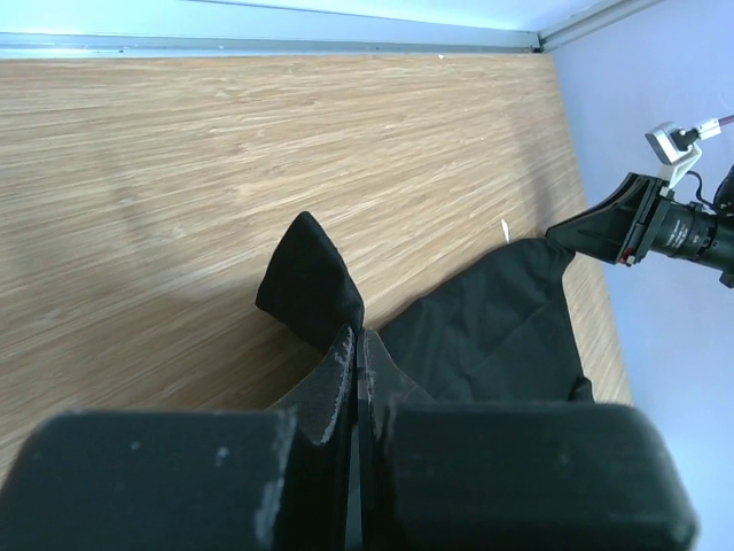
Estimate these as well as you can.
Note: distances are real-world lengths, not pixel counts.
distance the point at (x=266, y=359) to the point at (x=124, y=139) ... 5.2 inches
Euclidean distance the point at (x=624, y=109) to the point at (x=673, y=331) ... 14.3 inches
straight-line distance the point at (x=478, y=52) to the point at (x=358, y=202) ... 12.6 inches
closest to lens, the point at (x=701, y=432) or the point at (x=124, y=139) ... the point at (x=124, y=139)
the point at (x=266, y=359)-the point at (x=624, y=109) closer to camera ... the point at (x=266, y=359)
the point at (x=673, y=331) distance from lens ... 28.7 inches
